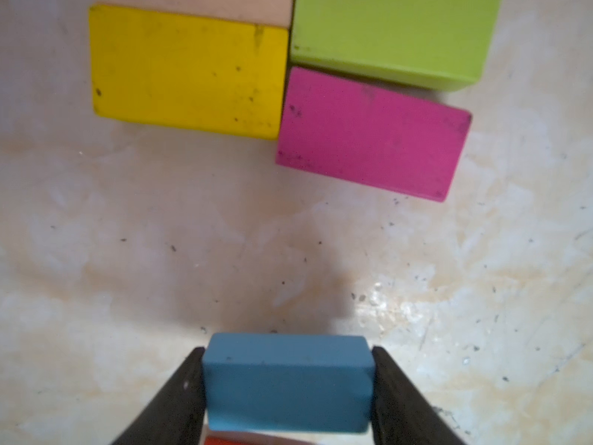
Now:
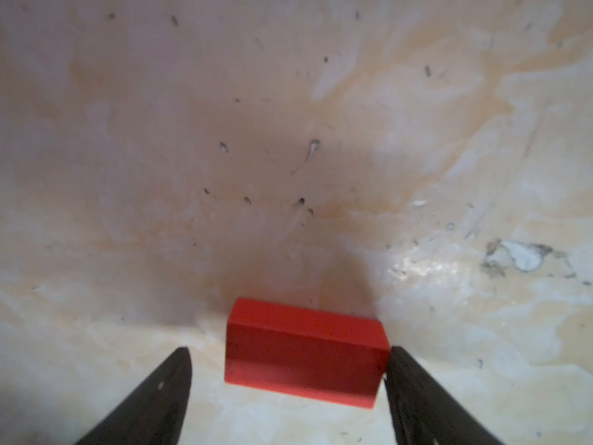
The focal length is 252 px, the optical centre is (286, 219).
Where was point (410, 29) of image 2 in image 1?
[340, 271]
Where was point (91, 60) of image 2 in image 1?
[102, 265]
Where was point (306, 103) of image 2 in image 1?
[268, 307]
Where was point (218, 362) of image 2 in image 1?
out of view
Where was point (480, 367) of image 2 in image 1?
out of view
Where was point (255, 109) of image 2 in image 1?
[229, 308]
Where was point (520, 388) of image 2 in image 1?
out of view
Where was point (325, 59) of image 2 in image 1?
[282, 283]
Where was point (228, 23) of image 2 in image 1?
[213, 255]
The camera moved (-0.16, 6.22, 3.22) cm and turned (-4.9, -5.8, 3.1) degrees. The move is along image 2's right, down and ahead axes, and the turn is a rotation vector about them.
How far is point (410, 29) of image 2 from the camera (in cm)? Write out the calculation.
Match in image 1: (340, 271)
Lens distortion: small, but non-square pixels can throw off triangulation
Estimated depth ≈ 7.3 cm
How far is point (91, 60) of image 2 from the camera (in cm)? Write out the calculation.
Match in image 1: (102, 265)
Lens distortion: small, but non-square pixels can throw off triangulation
Estimated depth ≈ 8.3 cm
